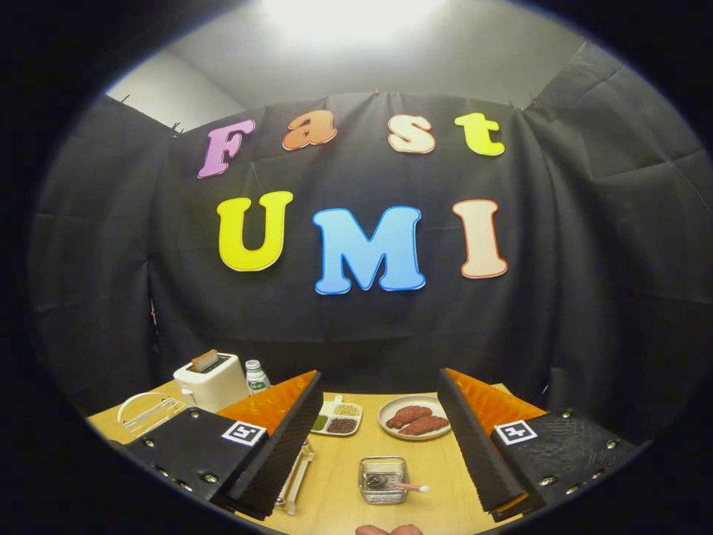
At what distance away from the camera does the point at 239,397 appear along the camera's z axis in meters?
0.551

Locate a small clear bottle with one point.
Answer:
(257, 377)

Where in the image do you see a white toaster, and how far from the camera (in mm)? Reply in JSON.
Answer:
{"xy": [210, 380], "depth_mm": 458}

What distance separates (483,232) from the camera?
2.357ft

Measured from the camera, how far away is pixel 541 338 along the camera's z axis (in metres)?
0.628

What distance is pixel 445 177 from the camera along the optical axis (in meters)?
0.746

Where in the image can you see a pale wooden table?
(343,482)

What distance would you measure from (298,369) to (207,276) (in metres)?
0.524

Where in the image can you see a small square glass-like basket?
(382, 481)

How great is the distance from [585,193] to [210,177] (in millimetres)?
1435

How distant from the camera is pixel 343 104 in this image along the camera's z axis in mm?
794

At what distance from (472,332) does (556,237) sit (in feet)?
1.594

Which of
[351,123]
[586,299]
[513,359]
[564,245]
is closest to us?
[586,299]

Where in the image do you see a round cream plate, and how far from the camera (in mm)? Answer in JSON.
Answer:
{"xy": [417, 417], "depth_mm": 472}

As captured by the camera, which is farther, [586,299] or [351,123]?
[351,123]

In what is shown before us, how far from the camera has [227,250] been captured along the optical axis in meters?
0.813

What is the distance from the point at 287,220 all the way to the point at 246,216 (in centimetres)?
17.1

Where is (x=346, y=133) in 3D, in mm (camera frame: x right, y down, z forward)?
(-55, -578, 787)

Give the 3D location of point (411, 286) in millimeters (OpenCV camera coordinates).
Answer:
(170, 68, 748)

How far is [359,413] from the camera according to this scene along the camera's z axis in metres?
0.530

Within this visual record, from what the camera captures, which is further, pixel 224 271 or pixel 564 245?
pixel 224 271

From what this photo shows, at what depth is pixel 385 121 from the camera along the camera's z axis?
0.776 meters

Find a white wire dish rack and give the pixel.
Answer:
(149, 413)
